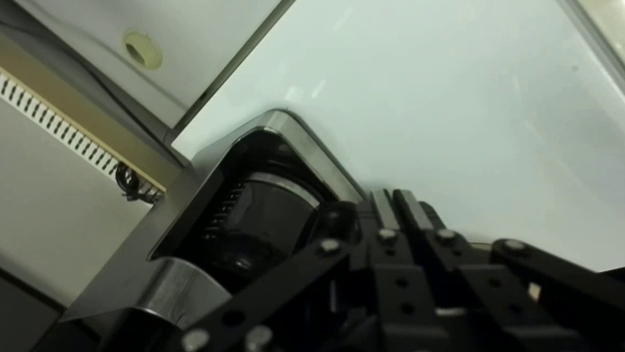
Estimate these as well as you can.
Which of these two is further from the camera: the point at (x=365, y=15), the point at (x=41, y=329)?
the point at (x=41, y=329)

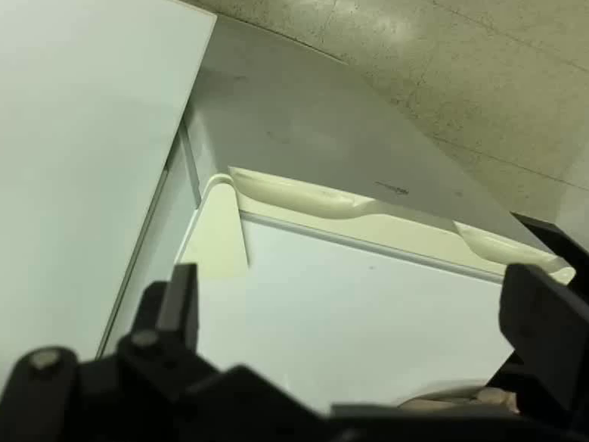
Which of these two is further from the camera: the point at (x=90, y=250), the point at (x=71, y=101)?
the point at (x=90, y=250)

